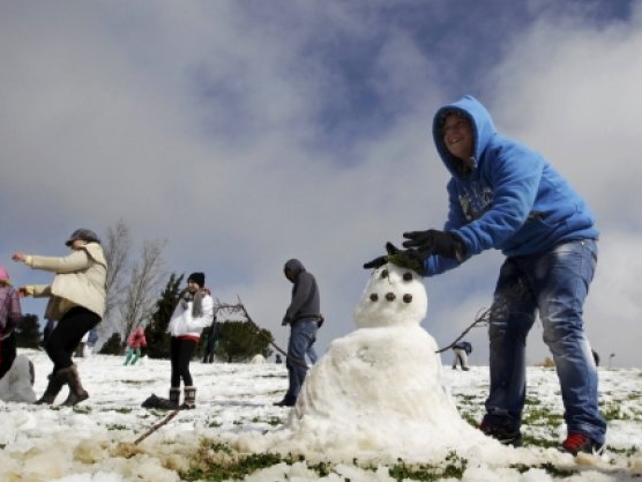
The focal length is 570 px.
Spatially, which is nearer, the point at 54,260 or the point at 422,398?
the point at 422,398

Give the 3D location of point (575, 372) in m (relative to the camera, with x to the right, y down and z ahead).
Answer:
(1.92, 0.99, 4.15)

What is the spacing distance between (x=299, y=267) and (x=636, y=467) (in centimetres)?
656

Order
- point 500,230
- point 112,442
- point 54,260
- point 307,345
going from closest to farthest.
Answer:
point 112,442 → point 500,230 → point 54,260 → point 307,345

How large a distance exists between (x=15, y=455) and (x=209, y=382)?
11033mm

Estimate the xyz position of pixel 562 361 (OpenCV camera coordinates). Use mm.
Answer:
(1840, 914, 4195)

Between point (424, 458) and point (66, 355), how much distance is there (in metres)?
5.53

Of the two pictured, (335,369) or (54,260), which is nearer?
(335,369)

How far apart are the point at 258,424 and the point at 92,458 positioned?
3.41m

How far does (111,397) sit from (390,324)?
23.1ft

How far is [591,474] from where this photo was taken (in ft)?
8.97

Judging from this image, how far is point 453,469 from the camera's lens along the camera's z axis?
9.49 ft

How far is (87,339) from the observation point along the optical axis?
81.5 feet

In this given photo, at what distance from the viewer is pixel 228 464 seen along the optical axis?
301 centimetres

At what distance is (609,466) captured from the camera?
318cm

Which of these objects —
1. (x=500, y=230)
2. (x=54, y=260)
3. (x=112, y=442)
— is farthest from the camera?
(x=54, y=260)

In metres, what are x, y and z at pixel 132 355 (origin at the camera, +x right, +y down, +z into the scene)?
(-6.60, 4.03, 20.44)

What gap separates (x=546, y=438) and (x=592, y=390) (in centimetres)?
156

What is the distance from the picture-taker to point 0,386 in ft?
26.5

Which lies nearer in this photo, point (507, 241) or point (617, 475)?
point (617, 475)

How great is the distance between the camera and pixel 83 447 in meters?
2.87

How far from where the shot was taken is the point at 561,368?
4.23 metres

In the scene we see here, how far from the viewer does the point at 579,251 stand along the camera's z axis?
173 inches
